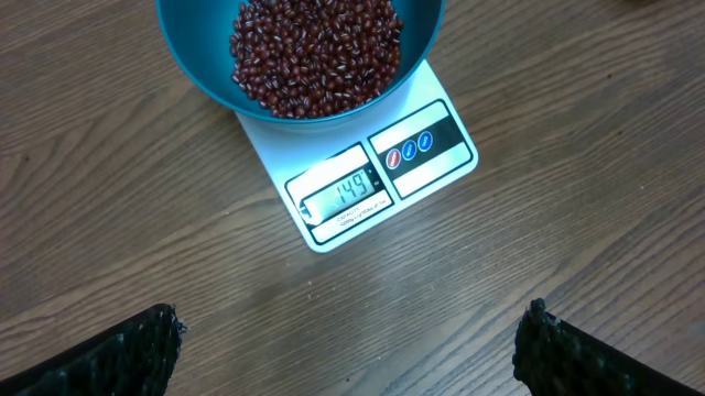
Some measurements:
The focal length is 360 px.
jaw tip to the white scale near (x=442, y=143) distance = 21.3 cm
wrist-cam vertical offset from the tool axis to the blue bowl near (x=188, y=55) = 5.6 cm up
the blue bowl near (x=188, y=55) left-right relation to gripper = left
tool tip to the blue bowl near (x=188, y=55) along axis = 15.6 cm
